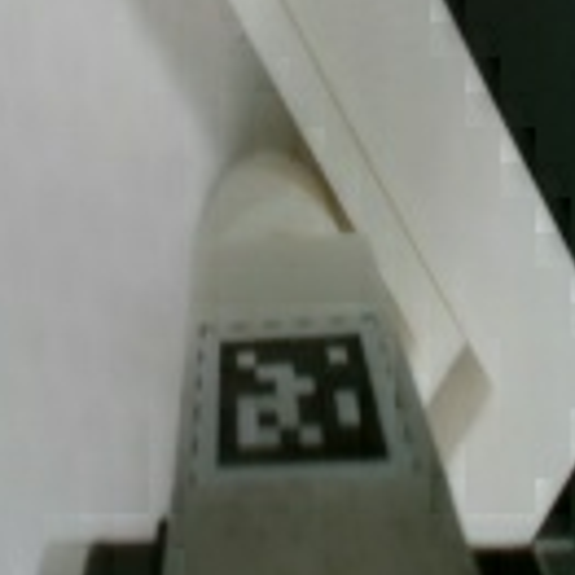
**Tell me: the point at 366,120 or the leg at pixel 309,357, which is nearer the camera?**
the leg at pixel 309,357

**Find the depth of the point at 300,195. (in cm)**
13.0cm

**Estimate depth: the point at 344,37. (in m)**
0.120m

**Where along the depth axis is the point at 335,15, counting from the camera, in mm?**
119mm

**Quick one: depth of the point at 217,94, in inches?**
5.6in

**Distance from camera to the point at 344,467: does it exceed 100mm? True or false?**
false

